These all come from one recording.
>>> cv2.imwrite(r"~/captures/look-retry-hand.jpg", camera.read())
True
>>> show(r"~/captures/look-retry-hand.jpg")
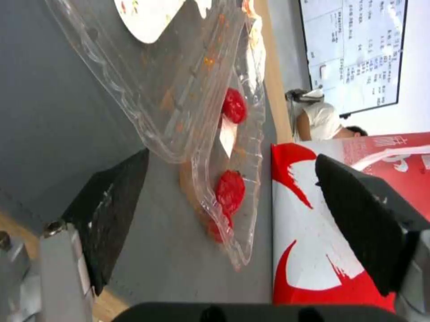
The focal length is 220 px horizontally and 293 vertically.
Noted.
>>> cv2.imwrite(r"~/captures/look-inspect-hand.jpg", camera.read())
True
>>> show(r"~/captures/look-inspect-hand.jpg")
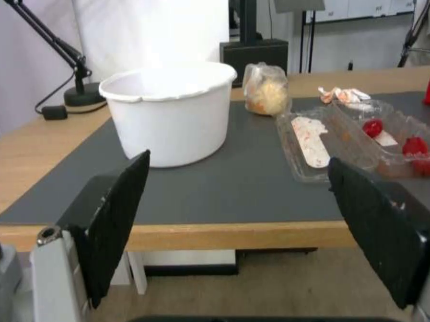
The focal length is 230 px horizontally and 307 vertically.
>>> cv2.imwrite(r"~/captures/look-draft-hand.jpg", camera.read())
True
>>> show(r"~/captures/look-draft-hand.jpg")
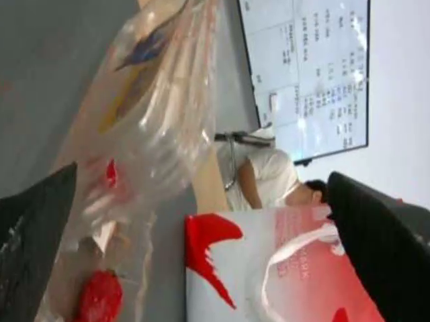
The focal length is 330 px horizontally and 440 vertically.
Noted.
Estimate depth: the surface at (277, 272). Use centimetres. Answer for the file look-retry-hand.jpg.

It's 32.9 centimetres away.

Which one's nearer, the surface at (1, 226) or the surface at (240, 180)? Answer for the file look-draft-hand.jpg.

It's the surface at (1, 226).

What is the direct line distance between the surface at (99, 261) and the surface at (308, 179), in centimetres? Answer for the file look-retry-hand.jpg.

It's about 34.8 centimetres.

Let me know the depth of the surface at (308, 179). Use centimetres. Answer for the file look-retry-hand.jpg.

Roughly 36.3 centimetres from the viewpoint.

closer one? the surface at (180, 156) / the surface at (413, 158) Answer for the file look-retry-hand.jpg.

Closer: the surface at (180, 156)

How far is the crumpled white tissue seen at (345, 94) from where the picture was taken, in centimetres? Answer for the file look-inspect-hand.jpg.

52.7 centimetres or so.

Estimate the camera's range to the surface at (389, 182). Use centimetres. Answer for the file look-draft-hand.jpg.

The surface at (389, 182) sits about 324.7 centimetres away.

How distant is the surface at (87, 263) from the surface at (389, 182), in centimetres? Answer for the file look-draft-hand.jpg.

roughly 347.7 centimetres

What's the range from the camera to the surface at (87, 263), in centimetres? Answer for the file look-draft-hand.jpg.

Around 21.5 centimetres.

